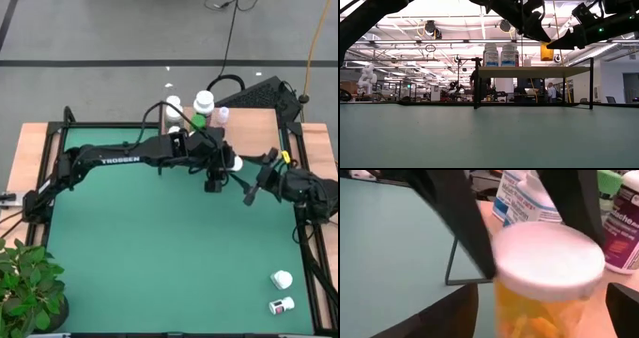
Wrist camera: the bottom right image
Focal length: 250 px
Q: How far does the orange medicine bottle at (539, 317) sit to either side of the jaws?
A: 2 millimetres to the left
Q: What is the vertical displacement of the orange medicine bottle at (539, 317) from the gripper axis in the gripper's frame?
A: 3 millimetres down
